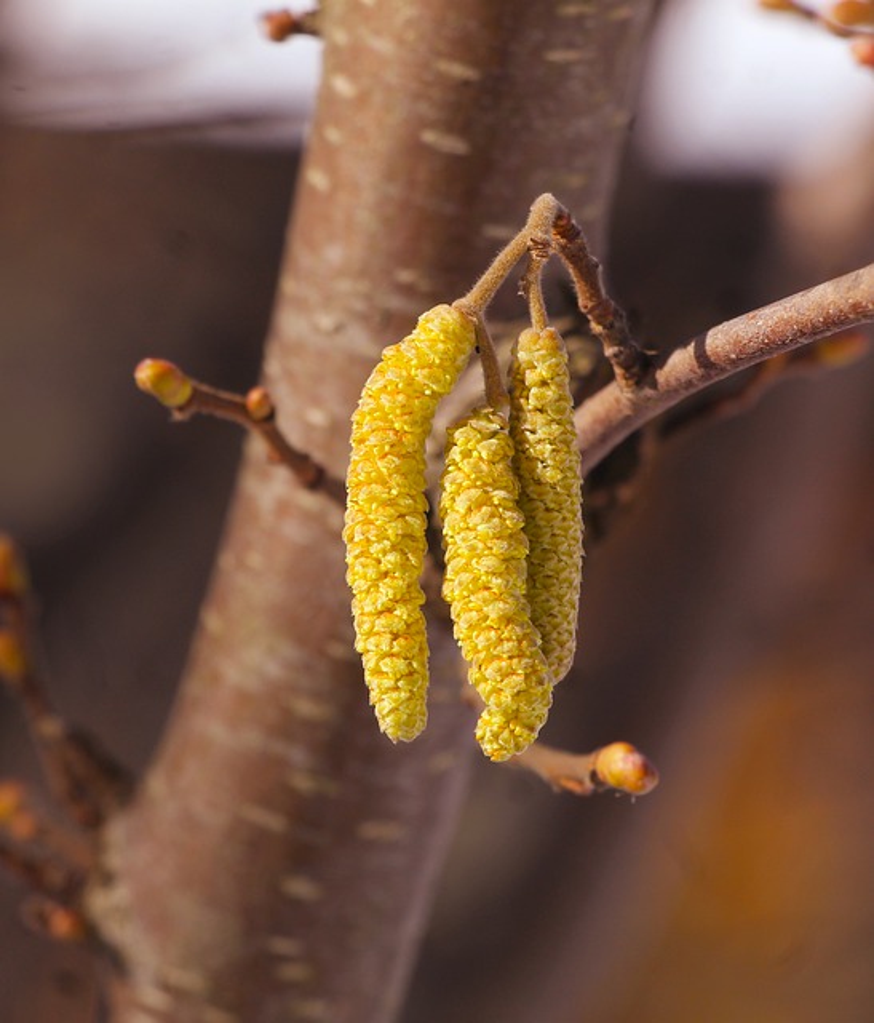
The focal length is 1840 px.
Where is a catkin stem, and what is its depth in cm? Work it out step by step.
Location: (510, 254)
Opposite edges: (465, 312), (555, 197)
Span in the image = √((555 - 465)² + (312 - 197)²) = 146 px
Actual span ≈ 1.3 cm
Depth = focal length · actual span / span in the image = 1840 · 1.3 / 146 = 16.4 cm
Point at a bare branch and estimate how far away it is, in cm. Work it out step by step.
Location: (234, 411)
Opposite edges: (139, 363), (342, 486)
Span in the image = √((342 - 139)² + (486 - 363)²) = 237 px
Actual span ≈ 2.7 cm
Depth = focal length · actual span / span in the image = 1840 · 2.7 / 237 = 21.0 cm
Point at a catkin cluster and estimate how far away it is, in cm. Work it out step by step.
Location: (478, 529)
Opposite edges: (456, 309), (491, 756)
Span in the image = √((491 - 456)² + (756 - 309)²) = 448 px
Actual span ≈ 4.2 cm
Depth = focal length · actual span / span in the image = 1840 · 4.2 / 448 = 17.2 cm
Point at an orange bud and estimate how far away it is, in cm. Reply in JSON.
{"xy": [625, 769], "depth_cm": 20.3}
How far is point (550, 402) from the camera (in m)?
0.173
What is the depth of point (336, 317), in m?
0.245
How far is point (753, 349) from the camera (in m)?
0.179
